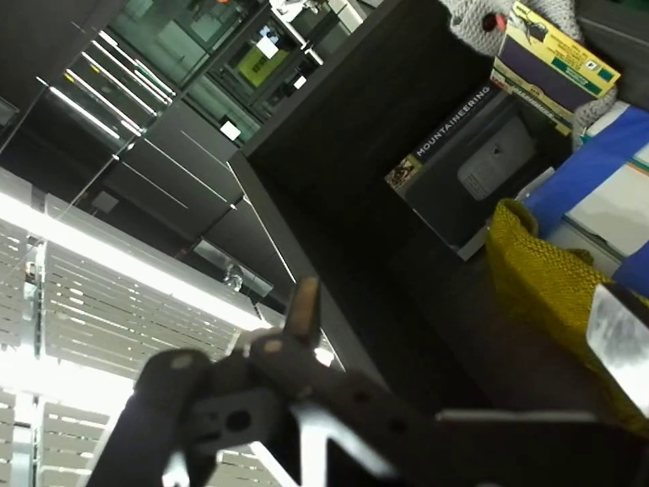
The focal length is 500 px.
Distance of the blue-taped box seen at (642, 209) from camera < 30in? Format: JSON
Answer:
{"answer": true}
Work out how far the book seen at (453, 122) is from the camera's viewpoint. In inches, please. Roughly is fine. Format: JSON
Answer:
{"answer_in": 27}
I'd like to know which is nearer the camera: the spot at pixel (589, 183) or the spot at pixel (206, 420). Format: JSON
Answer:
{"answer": "spot at pixel (206, 420)"}
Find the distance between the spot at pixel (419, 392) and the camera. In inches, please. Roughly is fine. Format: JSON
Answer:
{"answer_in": 17}
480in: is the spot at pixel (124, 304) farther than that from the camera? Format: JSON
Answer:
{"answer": false}
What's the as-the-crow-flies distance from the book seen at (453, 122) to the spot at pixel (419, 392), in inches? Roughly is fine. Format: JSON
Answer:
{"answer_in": 16}
